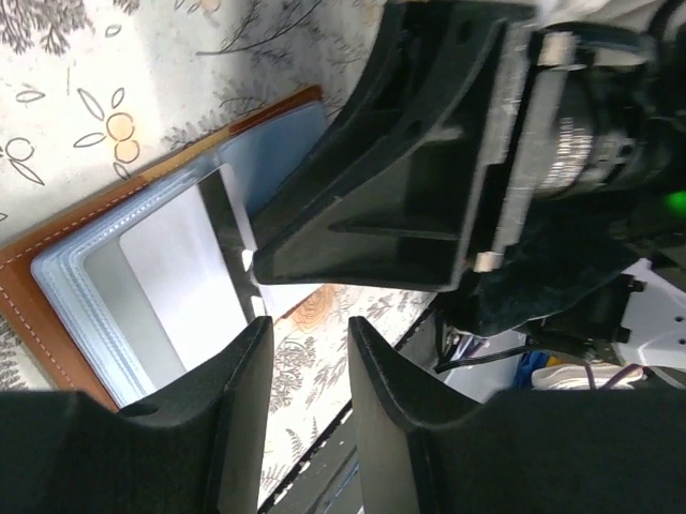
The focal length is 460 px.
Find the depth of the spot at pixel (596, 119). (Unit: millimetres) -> 181 millimetres
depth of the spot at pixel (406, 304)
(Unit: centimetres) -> 37.9 centimetres
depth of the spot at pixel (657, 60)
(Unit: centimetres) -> 17.7 centimetres
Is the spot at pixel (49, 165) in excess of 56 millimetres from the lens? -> yes
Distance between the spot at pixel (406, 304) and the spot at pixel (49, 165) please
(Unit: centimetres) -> 29.1 centimetres
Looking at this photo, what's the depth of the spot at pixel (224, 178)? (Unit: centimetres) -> 17.5 centimetres
